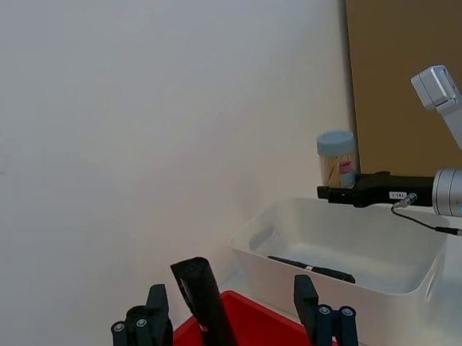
| the jar measured length (mm) | 81 |
| width of the jar in scene (mm) | 46 |
